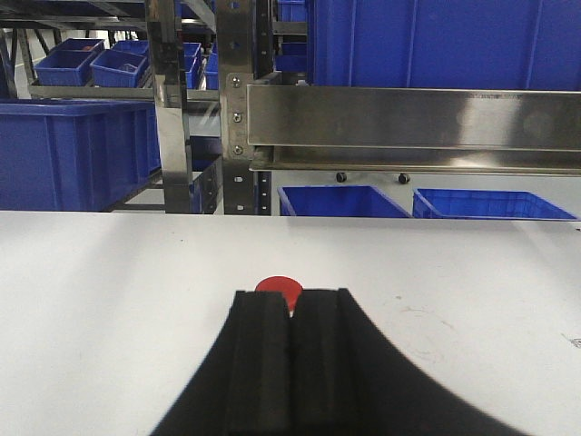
Query: Give me the direct distance from pixel (384,390) to pixel (574,163). Report lengths in centimeters.
Result: About 58.2 cm
Query: More than 4 cm between the camera and pixel (384,390)? (yes/no)
Result: Yes
Query: Calculate the distance from pixel (549,325) to pixel (483,253). Report lengths in centimeters.
Result: About 12.4 cm
Query: What's farther from the viewpoint: pixel (574,163) or pixel (549,325)?
Result: Pixel (574,163)
Query: Pixel (356,407) vs pixel (497,34), which is nearer the lens?
Result: Pixel (356,407)
